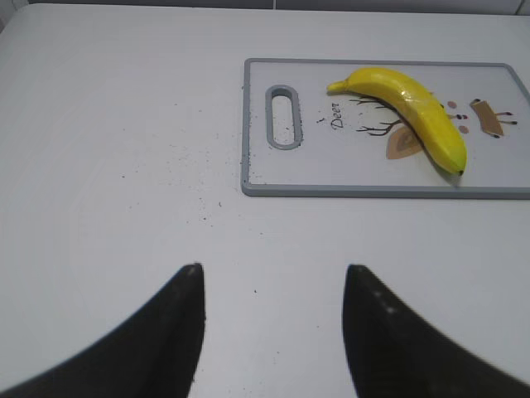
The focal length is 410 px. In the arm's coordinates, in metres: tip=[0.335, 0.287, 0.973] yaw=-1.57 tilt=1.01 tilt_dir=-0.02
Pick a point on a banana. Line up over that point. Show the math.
Banana: at (391, 86)
Where the gripper would land: below the image
Offset right in the image ≈ 0.144 m
Offset up in the image ≈ 0.334 m
Image right, in the arm's axes = (cos(yaw), sin(yaw)) = (cos(-1.57), sin(-1.57)) = (0.001, -1.000)
Image up, in the arm's axes = (-sin(yaw), cos(yaw)) = (1.000, 0.001)
Move = offset right × image right + offset up × image up = 0.144 × (0.001, -1.000) + 0.334 × (1.000, 0.001) = (0.334, -0.144) m
Goal = tip + move = (0.335, 0.287) + (0.334, -0.144) = (0.669, 0.143) m
Distance to move = √(0.334² + (-0.144)²) = 0.364 m
Lined up before the move (within 0.02 m)? 0.364 ≥ 0.02, so no
